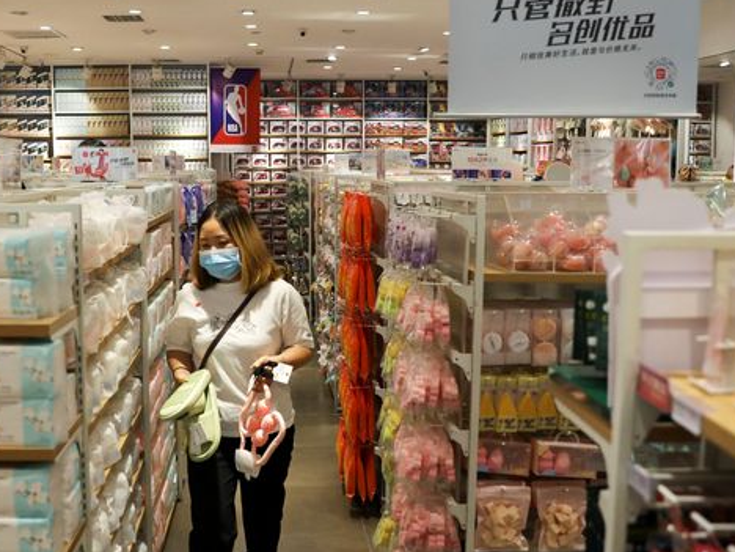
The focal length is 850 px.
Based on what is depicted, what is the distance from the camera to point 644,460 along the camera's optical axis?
161cm

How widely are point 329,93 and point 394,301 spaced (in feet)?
46.0

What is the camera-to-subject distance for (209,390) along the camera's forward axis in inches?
127

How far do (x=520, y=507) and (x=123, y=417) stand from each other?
60.7 inches

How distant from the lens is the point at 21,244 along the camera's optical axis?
216cm

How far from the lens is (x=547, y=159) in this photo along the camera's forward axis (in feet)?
42.4

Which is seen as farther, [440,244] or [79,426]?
[440,244]

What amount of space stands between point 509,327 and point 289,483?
109 inches

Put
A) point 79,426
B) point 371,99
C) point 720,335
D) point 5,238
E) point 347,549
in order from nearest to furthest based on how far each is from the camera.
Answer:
point 720,335 < point 5,238 < point 79,426 < point 347,549 < point 371,99

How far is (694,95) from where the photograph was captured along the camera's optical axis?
2695 millimetres

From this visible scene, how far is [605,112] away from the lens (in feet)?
8.66

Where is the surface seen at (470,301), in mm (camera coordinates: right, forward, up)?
(350, 2964, -86)

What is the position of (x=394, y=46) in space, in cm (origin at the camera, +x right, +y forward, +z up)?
(41, 1306, 350)

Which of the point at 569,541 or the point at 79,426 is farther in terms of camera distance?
the point at 569,541

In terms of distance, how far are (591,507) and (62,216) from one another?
1722mm

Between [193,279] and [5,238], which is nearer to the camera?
[5,238]

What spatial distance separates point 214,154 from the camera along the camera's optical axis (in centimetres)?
1504

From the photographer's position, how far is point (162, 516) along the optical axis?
4.38m

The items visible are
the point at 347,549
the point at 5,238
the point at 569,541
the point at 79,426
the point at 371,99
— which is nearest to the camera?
the point at 5,238

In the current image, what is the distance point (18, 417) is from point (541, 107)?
1.74 meters

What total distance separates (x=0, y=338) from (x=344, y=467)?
3.15 metres

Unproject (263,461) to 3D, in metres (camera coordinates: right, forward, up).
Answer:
(-0.40, 3.24, -0.71)

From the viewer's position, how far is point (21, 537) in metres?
2.20
